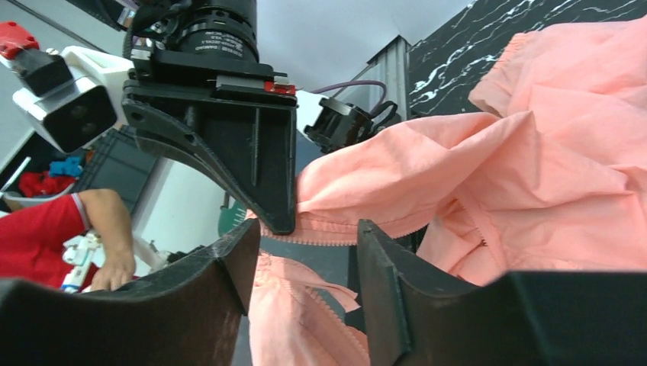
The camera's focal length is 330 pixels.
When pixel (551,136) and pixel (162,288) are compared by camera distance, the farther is pixel (551,136).
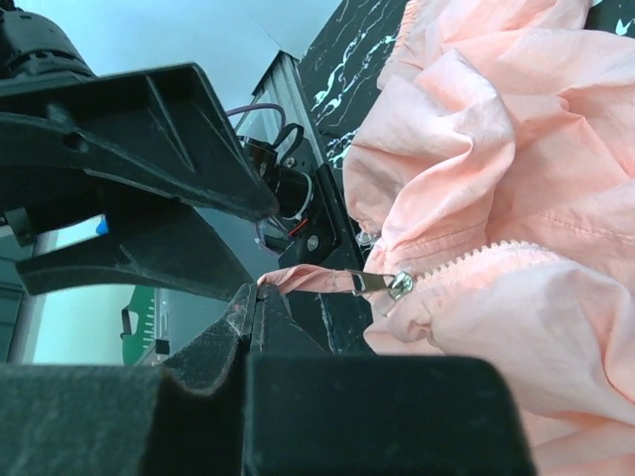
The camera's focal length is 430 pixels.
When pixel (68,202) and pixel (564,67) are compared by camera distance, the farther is pixel (564,67).
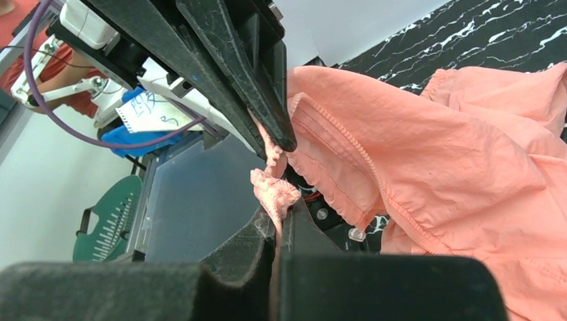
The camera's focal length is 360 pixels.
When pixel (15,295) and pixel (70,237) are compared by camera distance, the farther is pixel (70,237).
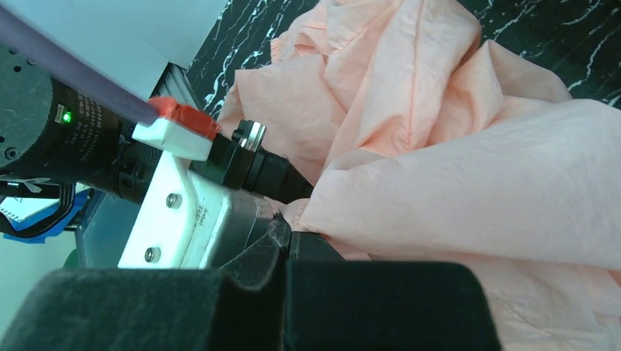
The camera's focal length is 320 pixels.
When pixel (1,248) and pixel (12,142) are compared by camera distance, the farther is pixel (1,248).
